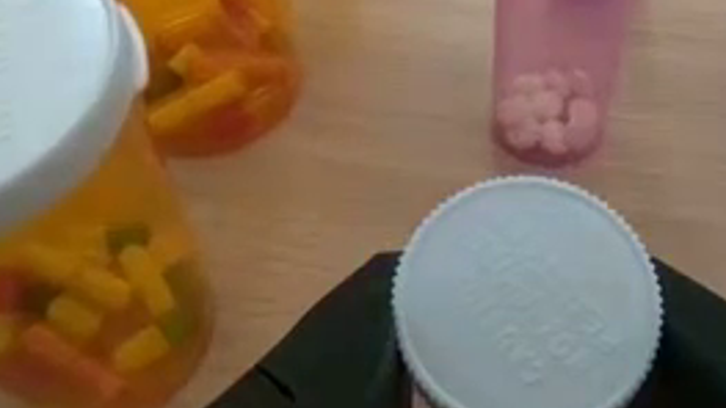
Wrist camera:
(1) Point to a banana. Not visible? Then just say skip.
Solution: skip
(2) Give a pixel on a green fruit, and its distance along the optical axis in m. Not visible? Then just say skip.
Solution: skip
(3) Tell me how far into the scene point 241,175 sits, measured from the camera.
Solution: 0.178 metres
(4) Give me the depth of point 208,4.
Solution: 0.153 metres
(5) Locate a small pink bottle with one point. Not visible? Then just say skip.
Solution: 525,323
